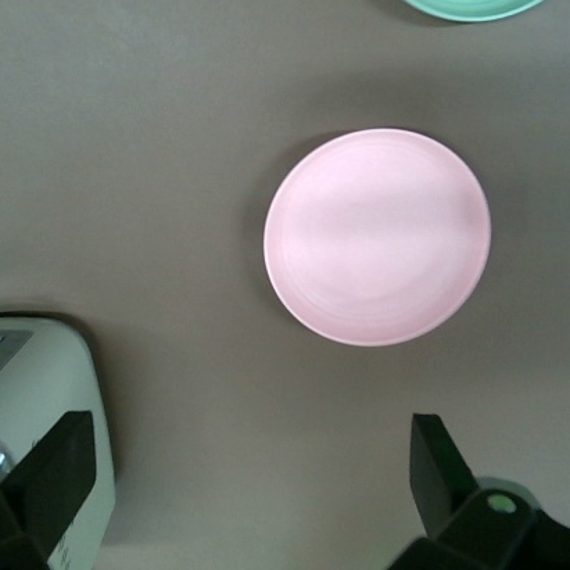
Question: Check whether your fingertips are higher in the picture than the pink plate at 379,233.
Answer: no

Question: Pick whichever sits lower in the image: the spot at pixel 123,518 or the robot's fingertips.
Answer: the spot at pixel 123,518

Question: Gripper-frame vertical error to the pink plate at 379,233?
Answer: up by 0.042 m

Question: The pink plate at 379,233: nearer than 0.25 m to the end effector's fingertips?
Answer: no

